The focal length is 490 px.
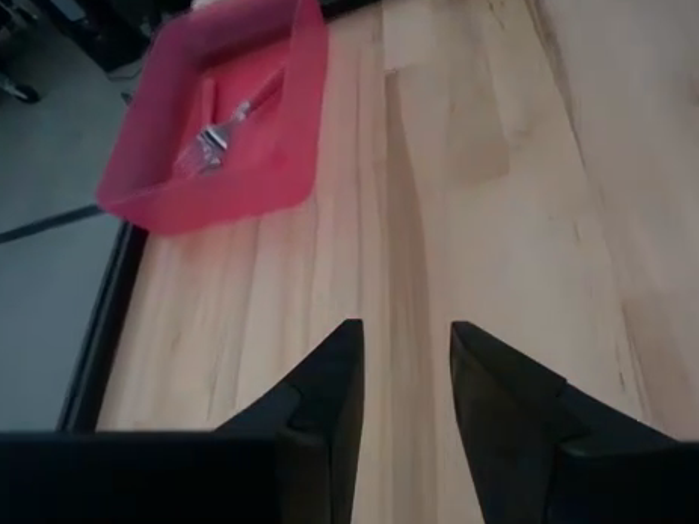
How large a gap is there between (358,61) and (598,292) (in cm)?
32.1

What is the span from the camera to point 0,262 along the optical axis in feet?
7.451

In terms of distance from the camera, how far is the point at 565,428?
0.200 ft

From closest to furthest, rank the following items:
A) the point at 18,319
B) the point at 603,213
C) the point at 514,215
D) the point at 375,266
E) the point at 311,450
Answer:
the point at 311,450 → the point at 603,213 → the point at 514,215 → the point at 375,266 → the point at 18,319

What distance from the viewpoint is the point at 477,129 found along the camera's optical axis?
370 mm

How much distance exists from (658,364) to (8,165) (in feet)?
10.649

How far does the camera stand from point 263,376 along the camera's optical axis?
0.347 meters

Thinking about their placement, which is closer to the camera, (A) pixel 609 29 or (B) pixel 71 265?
(A) pixel 609 29

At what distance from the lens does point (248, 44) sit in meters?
0.554

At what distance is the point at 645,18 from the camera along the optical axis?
35.0 centimetres

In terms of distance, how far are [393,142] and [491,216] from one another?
116 millimetres

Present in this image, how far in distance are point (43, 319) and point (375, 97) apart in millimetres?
1956

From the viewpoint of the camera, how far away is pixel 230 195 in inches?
15.87

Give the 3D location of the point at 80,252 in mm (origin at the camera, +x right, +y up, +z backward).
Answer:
(-1093, 37, -2040)

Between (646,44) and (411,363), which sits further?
(646,44)

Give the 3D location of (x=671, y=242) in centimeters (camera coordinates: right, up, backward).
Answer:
(18.4, 1.1, -26.9)

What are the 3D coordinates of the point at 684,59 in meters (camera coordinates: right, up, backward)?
(0.230, 0.139, -0.320)

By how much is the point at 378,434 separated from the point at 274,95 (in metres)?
0.353

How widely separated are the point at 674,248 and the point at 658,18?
0.633ft

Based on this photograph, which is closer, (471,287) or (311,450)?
(311,450)

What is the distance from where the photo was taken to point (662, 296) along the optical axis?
25.8 cm

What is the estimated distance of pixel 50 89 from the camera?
2.970 meters

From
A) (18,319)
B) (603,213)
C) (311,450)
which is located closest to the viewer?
(311,450)
